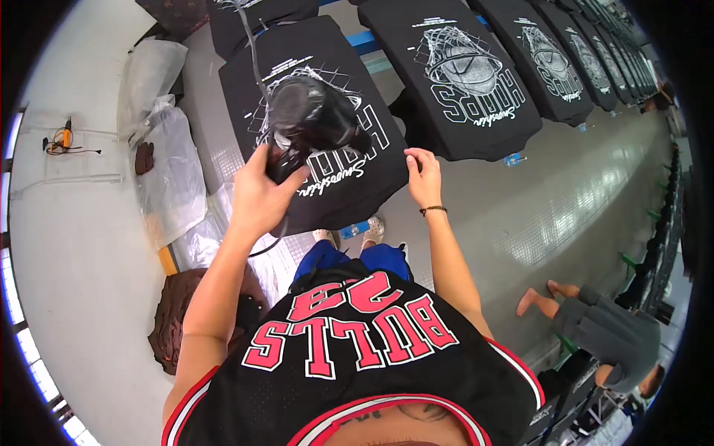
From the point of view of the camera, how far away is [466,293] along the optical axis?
0.365m

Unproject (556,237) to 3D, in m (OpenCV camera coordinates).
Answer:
(1.715, 0.112, 1.318)

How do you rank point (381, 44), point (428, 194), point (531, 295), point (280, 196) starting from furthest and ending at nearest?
point (531, 295) → point (381, 44) → point (428, 194) → point (280, 196)

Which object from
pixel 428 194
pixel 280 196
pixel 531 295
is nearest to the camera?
pixel 280 196

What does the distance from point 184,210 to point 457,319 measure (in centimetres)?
164.1

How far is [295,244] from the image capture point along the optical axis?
143.2cm

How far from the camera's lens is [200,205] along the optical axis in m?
1.273

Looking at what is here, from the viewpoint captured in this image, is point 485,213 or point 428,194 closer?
point 428,194

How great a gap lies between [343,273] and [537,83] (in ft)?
3.015

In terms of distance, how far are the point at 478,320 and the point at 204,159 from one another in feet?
6.022

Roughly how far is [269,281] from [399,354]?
54.37 inches

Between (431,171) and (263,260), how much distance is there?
128.6 cm

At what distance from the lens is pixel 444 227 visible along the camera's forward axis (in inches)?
16.46

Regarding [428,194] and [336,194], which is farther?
[336,194]

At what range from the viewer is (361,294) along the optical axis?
356 millimetres

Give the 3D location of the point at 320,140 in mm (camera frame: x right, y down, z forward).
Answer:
(-39, -109, 283)

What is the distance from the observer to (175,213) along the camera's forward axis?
127.1cm

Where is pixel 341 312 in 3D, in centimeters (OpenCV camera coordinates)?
(-1.2, 12.1, 29.6)

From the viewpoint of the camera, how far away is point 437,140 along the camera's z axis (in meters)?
0.544

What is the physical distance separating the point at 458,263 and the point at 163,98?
2103mm

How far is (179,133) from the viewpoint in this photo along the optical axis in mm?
1245

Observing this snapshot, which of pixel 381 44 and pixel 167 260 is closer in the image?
pixel 381 44

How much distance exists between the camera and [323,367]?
186mm
